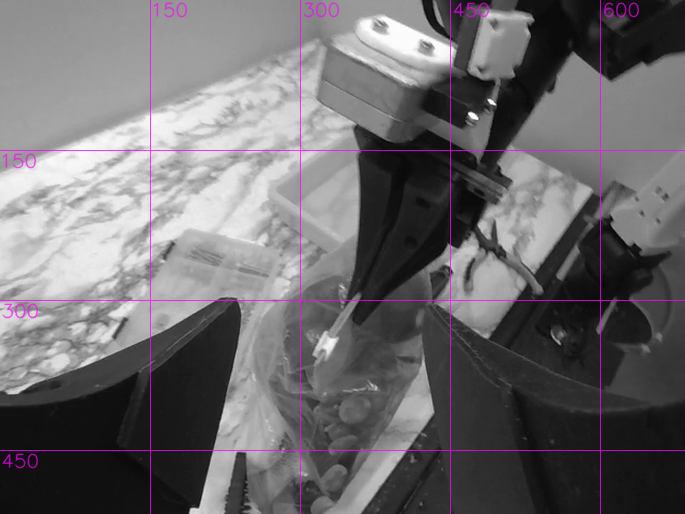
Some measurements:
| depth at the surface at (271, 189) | 59.8 centimetres |
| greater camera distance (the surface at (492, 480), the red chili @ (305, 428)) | the red chili @ (305, 428) |
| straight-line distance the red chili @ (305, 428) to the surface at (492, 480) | 29.3 centimetres |
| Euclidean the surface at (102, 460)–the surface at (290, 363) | 25.6 centimetres |
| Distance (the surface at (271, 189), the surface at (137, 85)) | 36.8 centimetres |
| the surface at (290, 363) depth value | 31.6 centimetres |
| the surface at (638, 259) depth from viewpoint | 48.5 centimetres |
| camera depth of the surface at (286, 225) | 64.0 centimetres |
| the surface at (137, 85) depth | 74.0 centimetres |
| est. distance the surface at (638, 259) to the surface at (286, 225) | 46.3 centimetres |
